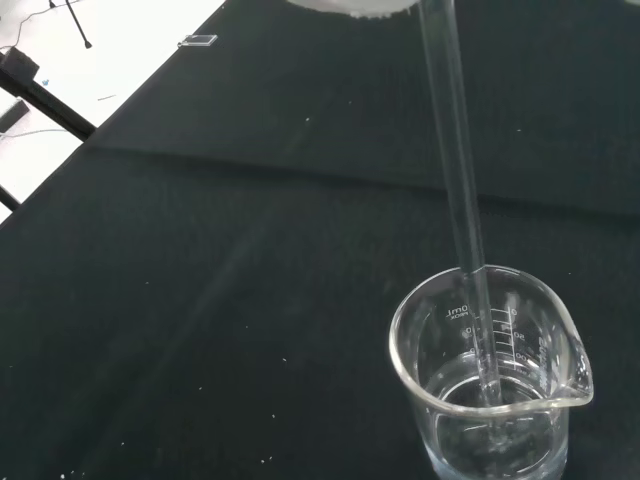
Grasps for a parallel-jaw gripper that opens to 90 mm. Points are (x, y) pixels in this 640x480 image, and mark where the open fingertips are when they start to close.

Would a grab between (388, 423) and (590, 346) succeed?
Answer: Yes

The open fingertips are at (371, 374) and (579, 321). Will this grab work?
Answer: Yes

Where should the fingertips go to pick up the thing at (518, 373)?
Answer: [[377, 380], [604, 363]]

